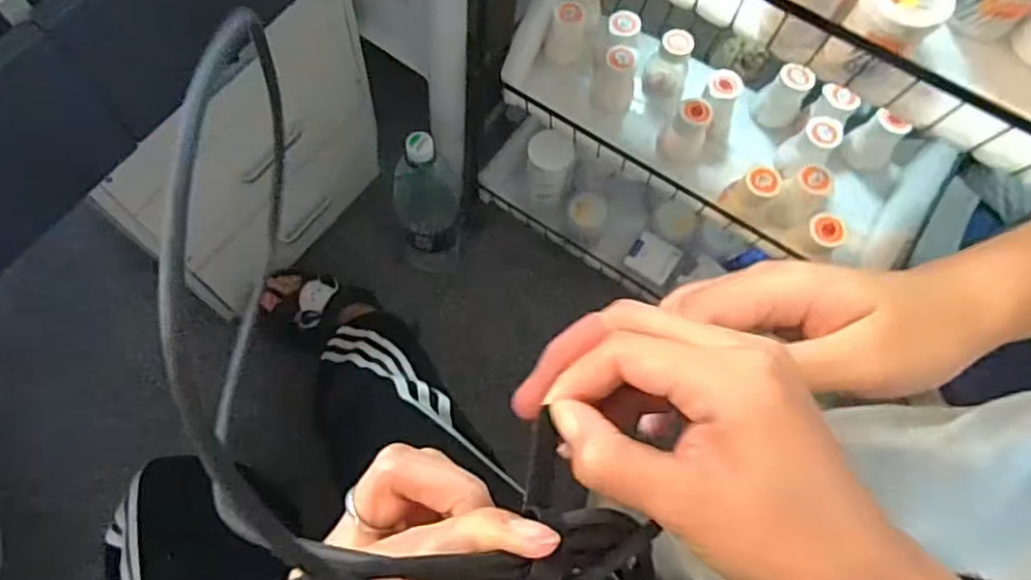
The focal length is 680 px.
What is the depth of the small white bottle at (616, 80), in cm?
77.7
